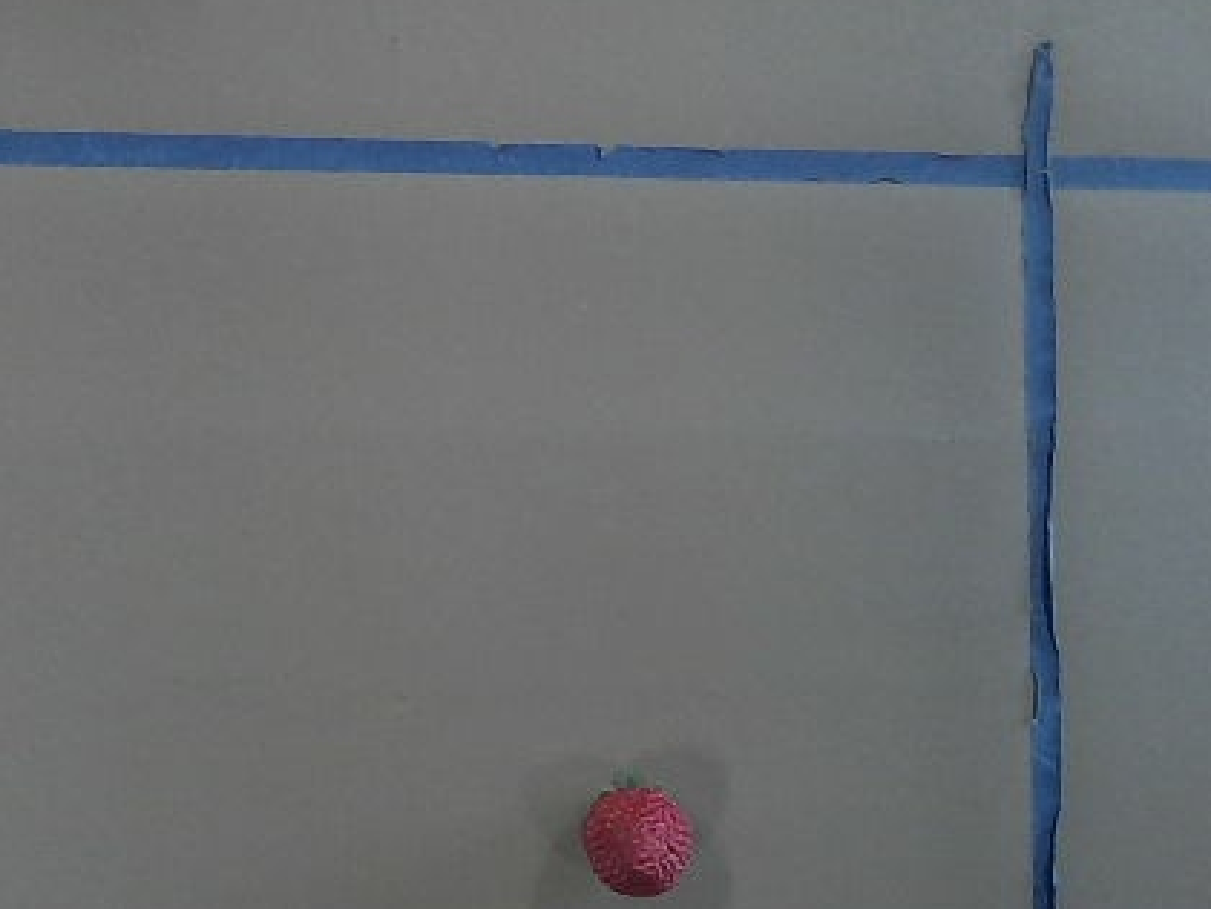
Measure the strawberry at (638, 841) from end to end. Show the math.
Actual size ~ 3.0 cm
Endpoints: (597, 800), (676, 879)
Apparent size = sqrt((676 - 597)**2 + (879 - 800)**2) = 112 px
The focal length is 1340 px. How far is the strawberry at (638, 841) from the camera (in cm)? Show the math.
Distance from the camera = focal length * actual size / apparent size = 1340 * 3.0 / 112 = 35.9 cm
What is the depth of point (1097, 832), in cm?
40.7
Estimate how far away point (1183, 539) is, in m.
0.41
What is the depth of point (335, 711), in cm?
38.4
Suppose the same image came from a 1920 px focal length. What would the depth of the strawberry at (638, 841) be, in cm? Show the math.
Distance from the camera = focal length * actual size / apparent size = 1920 * 3.0 / 112 = 51.4 cm
